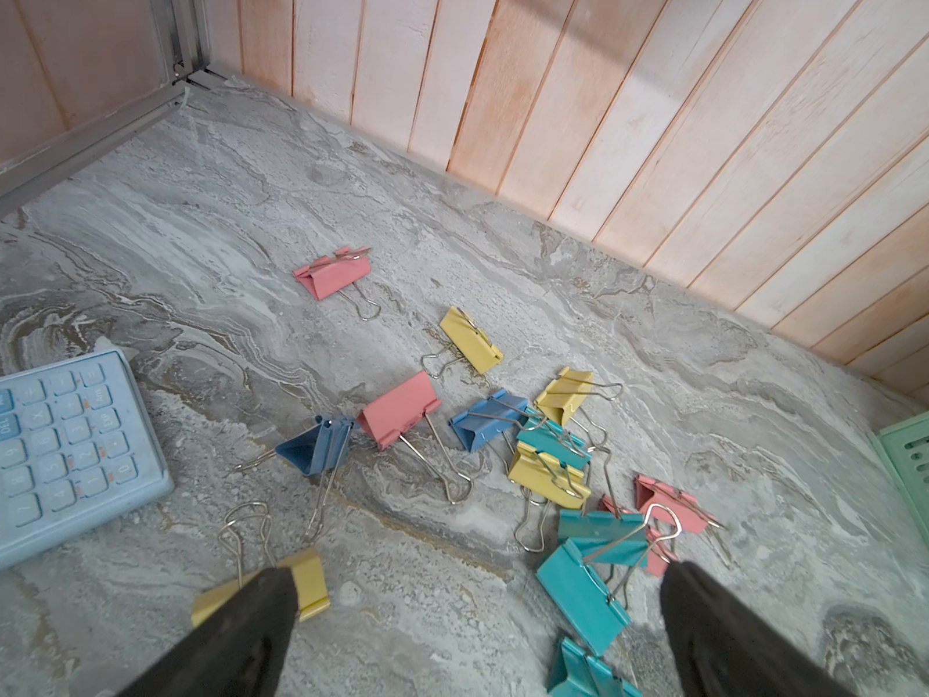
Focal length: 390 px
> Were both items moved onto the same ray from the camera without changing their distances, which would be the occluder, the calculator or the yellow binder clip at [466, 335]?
the calculator
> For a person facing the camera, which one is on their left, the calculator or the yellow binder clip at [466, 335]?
the yellow binder clip
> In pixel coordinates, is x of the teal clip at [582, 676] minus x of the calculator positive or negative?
positive
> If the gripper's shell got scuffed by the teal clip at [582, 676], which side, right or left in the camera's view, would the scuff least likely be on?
left
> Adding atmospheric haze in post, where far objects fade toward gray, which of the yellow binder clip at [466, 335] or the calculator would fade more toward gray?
the yellow binder clip
